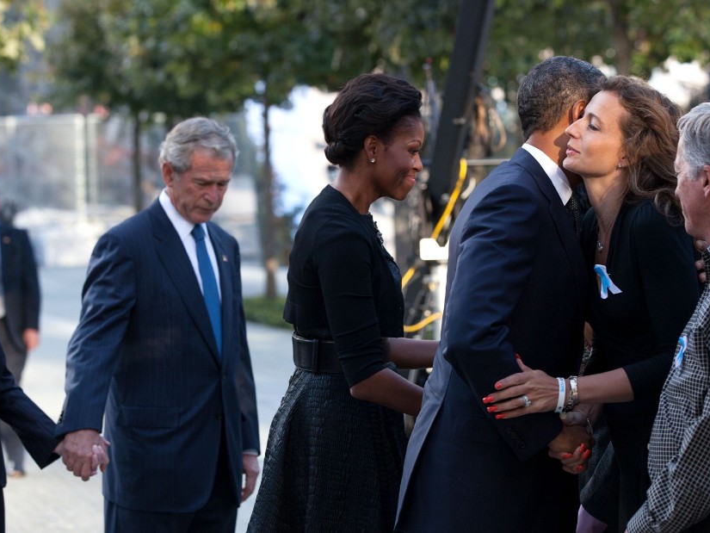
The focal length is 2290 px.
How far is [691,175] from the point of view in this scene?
522 cm

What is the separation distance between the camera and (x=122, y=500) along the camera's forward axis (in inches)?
318

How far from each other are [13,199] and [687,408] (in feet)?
163

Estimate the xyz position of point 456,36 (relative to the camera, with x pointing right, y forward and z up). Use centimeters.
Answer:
(65, 1464, 147)

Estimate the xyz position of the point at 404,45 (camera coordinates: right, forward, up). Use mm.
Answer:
(487, 22712, 2196)

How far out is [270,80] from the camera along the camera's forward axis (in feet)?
94.8

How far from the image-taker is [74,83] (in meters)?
40.7

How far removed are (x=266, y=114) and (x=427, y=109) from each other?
16.7 m

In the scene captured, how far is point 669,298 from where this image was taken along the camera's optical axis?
5683 mm

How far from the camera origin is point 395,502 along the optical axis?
6819mm

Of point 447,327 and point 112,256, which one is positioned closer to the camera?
point 447,327

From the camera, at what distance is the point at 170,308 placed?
8.17 meters

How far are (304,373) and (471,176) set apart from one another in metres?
10.2

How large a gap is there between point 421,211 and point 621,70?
10140 millimetres

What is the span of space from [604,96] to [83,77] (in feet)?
115

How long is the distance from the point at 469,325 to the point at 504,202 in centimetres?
38

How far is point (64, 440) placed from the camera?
7698 mm

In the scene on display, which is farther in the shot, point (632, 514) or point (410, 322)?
point (410, 322)

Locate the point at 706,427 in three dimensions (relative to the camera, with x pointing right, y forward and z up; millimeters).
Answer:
(765, 4991, -350)

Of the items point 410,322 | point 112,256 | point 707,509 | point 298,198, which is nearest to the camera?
point 707,509

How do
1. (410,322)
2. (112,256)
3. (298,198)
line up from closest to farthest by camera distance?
(112,256) → (410,322) → (298,198)

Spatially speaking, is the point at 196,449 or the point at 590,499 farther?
the point at 196,449

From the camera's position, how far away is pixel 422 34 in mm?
22839
